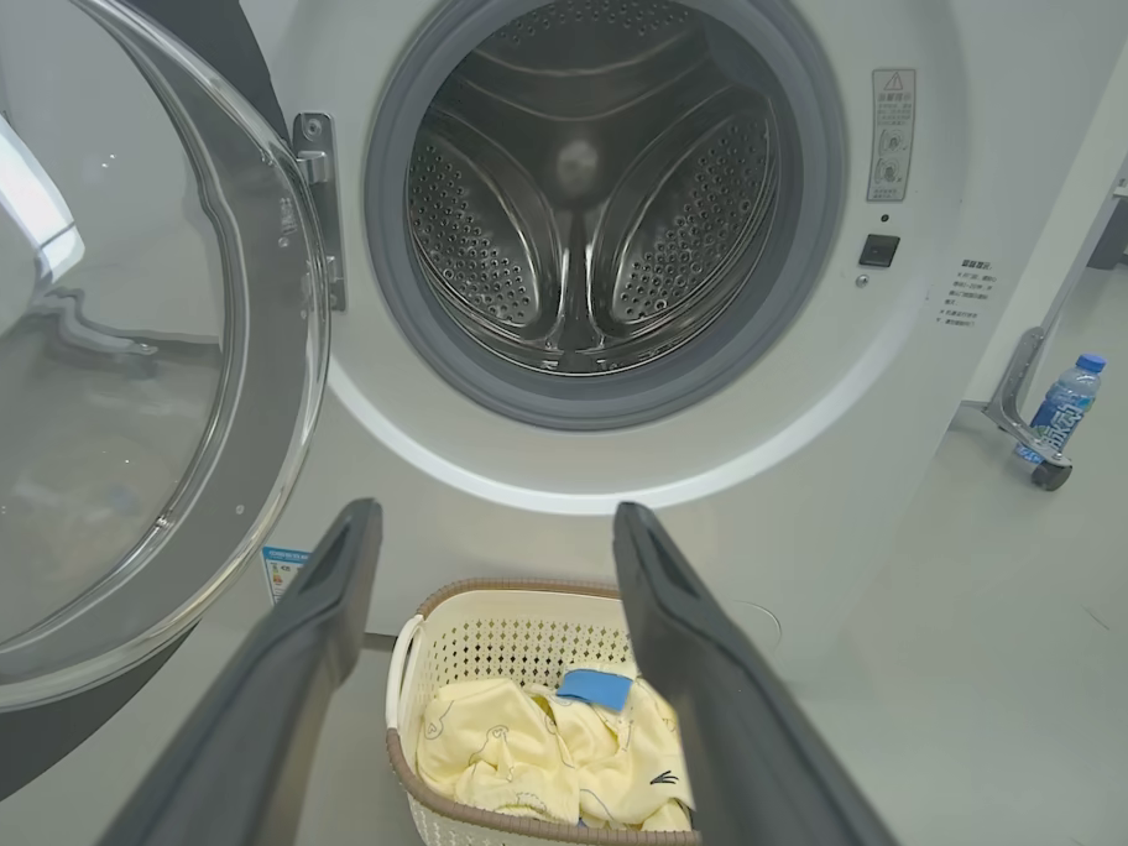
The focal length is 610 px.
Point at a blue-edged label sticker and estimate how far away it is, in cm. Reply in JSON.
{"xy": [598, 688], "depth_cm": 55.6}
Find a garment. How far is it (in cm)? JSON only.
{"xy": [548, 758], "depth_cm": 51.0}
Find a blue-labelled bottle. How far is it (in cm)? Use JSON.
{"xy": [1070, 397], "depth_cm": 103.3}
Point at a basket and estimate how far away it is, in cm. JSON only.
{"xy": [499, 628], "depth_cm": 58.3}
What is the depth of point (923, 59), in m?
0.347
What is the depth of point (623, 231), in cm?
73.4
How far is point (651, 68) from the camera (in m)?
0.614
